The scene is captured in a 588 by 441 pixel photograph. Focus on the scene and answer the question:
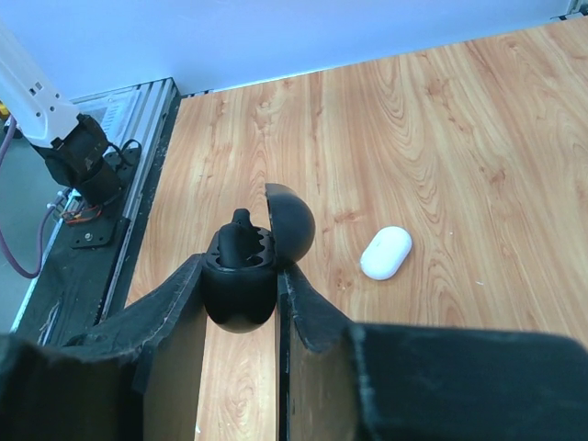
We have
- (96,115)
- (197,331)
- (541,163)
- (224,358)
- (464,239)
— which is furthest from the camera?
(96,115)

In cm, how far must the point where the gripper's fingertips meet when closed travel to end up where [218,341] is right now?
31.5

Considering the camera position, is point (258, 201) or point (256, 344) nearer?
point (256, 344)

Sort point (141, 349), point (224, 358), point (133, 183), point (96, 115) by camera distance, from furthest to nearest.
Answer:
point (96, 115) > point (133, 183) > point (224, 358) > point (141, 349)

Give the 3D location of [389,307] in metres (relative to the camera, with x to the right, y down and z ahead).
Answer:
(0.097, 0.090, 0.421)

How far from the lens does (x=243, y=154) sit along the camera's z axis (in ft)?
1.986

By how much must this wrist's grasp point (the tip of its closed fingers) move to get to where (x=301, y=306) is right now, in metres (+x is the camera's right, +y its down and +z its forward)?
(0.024, 0.003, -0.055)

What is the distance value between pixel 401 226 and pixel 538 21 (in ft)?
1.654

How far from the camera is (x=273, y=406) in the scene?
38.3cm

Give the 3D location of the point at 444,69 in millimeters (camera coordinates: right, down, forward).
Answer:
(228, -232, 628)

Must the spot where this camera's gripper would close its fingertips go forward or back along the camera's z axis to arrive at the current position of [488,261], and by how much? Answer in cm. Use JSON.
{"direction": "forward", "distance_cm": 28.4}

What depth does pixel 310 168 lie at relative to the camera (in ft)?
1.836

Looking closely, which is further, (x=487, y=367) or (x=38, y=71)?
(x=38, y=71)

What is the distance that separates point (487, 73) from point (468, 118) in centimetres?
10.1

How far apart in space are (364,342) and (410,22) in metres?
0.782

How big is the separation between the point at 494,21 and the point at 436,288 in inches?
21.03

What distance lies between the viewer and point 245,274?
112 mm

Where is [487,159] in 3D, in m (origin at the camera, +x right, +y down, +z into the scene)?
(0.236, -0.075, 0.510)

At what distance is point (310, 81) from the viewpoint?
0.681m

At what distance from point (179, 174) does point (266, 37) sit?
31.5 cm

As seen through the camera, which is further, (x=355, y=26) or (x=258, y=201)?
(x=355, y=26)

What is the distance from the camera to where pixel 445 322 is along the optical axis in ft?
1.322

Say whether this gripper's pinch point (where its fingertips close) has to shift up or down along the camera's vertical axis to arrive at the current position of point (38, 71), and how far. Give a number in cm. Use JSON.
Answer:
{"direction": "up", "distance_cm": 19.4}

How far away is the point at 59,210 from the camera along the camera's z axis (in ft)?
1.981

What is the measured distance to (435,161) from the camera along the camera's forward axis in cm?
52.5

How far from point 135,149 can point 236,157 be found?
191 mm

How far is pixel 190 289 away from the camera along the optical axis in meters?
0.104
